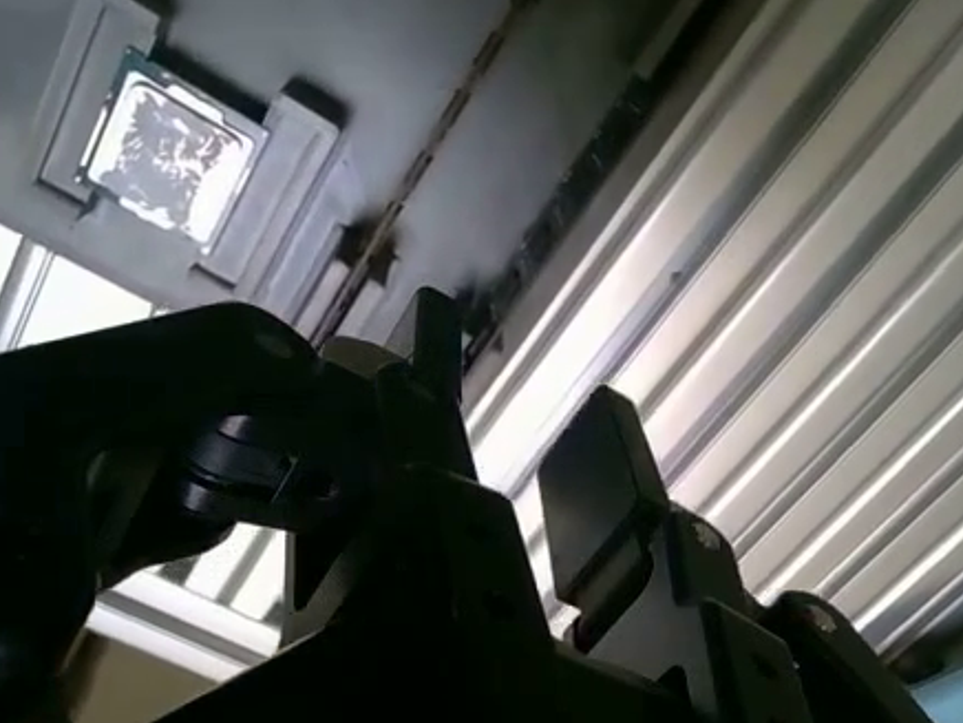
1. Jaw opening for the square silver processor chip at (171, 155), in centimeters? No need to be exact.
about 4 cm
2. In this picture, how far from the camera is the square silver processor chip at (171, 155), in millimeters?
about 215 mm
